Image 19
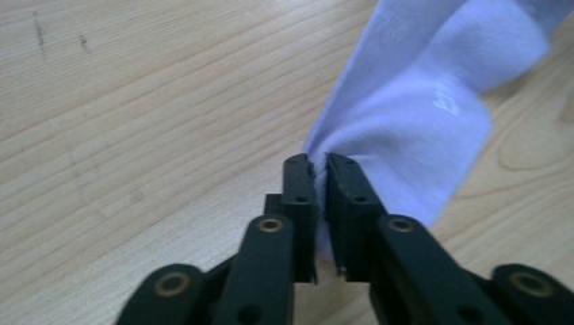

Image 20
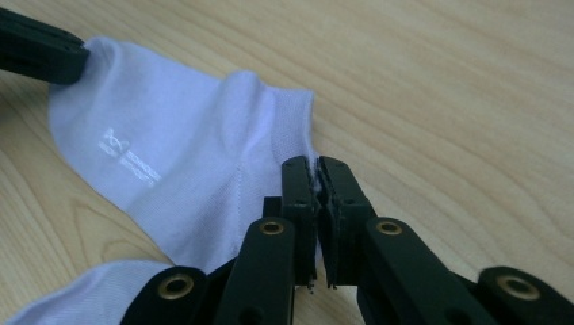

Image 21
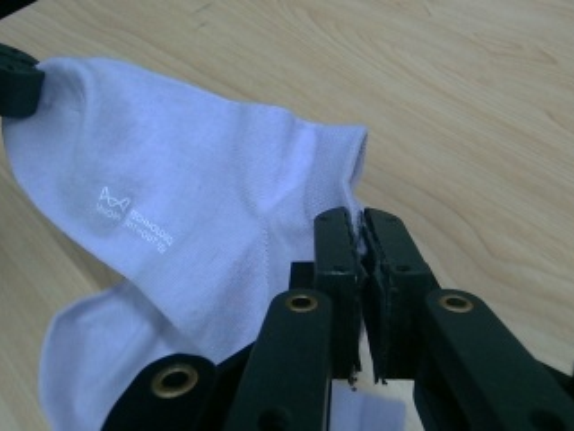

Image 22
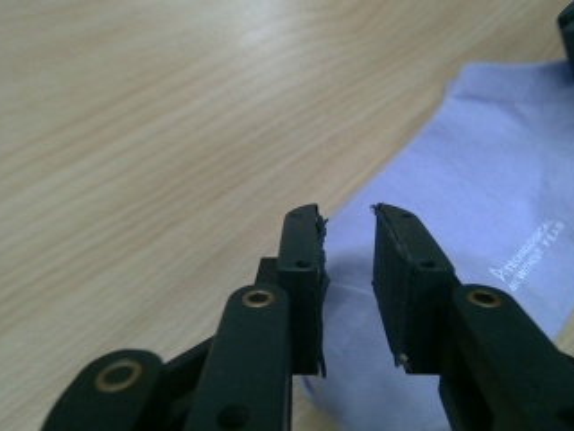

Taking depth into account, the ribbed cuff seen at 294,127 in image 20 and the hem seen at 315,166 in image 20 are 23 millimeters apart.
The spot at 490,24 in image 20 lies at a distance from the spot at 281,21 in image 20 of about 120 millimeters.
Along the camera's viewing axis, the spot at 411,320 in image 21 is 75 millimeters out.
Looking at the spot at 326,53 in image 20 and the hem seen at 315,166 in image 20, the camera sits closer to the hem seen at 315,166 in image 20.
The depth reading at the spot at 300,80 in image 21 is 271 millimeters.
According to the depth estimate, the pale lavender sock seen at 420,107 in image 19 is 119 millimeters from the camera.
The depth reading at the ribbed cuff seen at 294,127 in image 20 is 123 millimeters.
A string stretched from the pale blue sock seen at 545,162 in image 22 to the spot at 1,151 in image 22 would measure 233 millimeters.
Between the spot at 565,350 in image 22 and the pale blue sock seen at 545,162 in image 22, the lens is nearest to the spot at 565,350 in image 22.
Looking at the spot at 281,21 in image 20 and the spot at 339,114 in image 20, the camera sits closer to the spot at 339,114 in image 20.
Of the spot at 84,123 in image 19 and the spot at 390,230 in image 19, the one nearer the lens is the spot at 390,230 in image 19.
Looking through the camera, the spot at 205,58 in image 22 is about 200 millimeters away.
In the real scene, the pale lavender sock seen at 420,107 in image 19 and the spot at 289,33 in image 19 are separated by 82 millimeters, point to point.
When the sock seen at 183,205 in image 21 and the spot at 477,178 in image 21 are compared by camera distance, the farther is the spot at 477,178 in image 21.
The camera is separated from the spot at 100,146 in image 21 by 163 millimeters.
